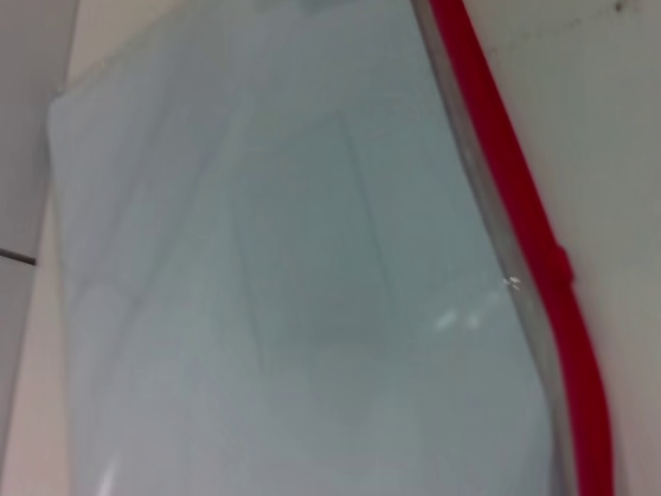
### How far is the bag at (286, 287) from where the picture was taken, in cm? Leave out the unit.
28.4

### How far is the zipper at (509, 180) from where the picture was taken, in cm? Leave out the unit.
24.2

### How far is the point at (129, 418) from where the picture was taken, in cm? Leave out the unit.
31.6

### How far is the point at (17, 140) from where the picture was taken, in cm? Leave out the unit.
38.8

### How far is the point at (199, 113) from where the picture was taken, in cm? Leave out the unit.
34.7

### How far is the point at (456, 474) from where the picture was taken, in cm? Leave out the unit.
22.4

